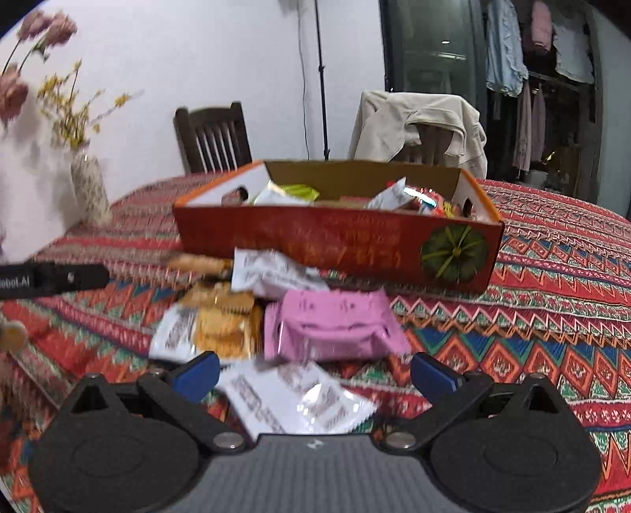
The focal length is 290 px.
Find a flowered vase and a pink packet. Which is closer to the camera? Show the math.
Flowered vase: pixel (86, 175), depth ≈ 43.8 cm
Pink packet: pixel (323, 324), depth ≈ 18.1 cm
Depths: 18.1 < 43.8
Closer: pink packet
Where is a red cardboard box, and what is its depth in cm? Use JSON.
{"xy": [391, 246], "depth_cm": 24.0}
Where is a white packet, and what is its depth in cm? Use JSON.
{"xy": [266, 273], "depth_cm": 23.2}
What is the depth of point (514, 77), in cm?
151.1
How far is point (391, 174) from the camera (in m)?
0.410
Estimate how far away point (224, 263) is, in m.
0.231
